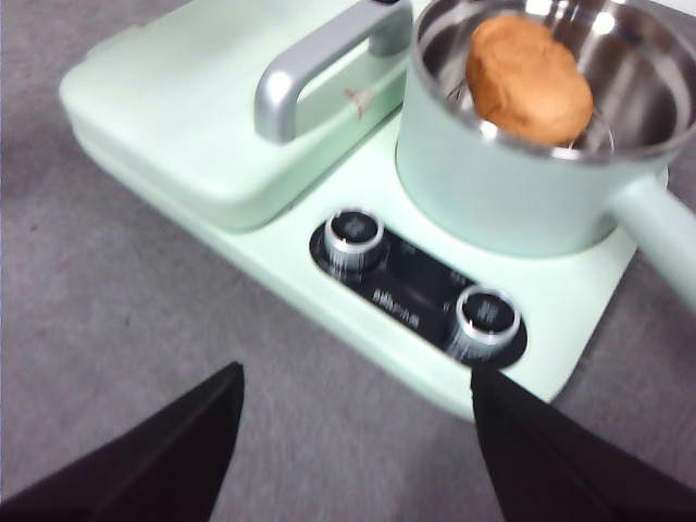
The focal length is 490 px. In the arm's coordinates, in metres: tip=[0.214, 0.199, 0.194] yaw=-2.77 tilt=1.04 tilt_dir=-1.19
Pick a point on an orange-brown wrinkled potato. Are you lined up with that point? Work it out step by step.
Orange-brown wrinkled potato: pixel (529, 78)
Spot straight below the gripper: (359, 518)
Offset right in the image: about 0.091 m
Offset up in the image: about 0.189 m
Image right, in the arm's axes = (cos(yaw), sin(yaw)) = (cos(-2.77), sin(-2.77)) = (-0.932, -0.363)
Image up, in the arm's axes = (-sin(yaw), cos(yaw)) = (0.363, -0.932)
Move = offset right * image right + offset up * image up = 0.091 * (-0.932, -0.363) + 0.189 * (0.363, -0.932) = (-0.016, -0.209) m
Target = tip + move = (0.214, 0.199) + (-0.016, -0.209) = (0.198, -0.010) m
Length of the move = sqrt((-0.016)^2 + (-0.209)^2) = 0.210 m
Lined up (within 0.02 m)? 0.210 >= 0.02, so no
